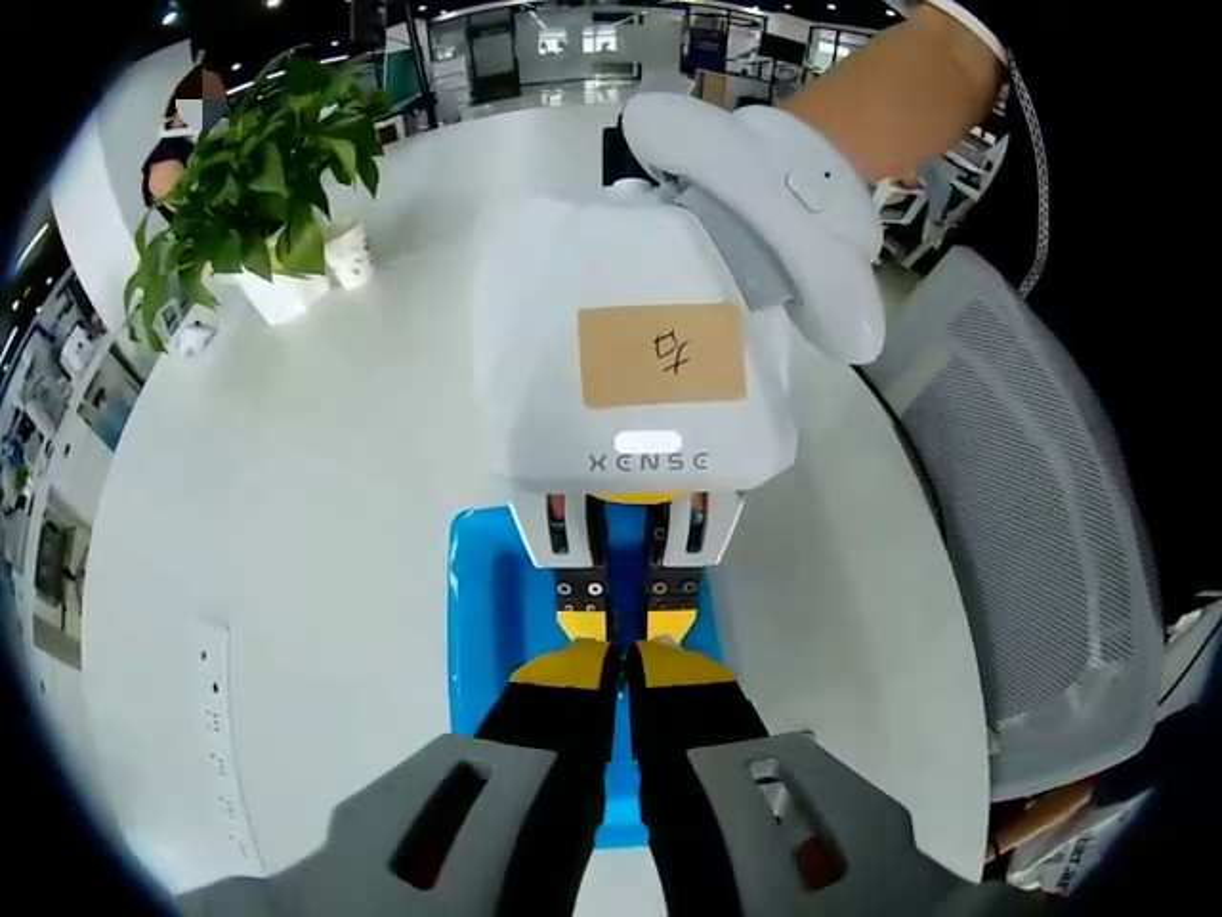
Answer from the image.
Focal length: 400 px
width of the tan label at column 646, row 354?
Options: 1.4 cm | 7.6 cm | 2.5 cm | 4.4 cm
1.4 cm

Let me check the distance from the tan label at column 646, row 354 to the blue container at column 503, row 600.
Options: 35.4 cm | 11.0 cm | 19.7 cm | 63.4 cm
19.7 cm

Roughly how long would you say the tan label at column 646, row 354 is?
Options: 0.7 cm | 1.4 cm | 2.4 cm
2.4 cm

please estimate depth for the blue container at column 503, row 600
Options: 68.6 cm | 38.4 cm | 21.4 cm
21.4 cm

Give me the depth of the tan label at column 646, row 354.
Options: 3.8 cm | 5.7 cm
5.7 cm

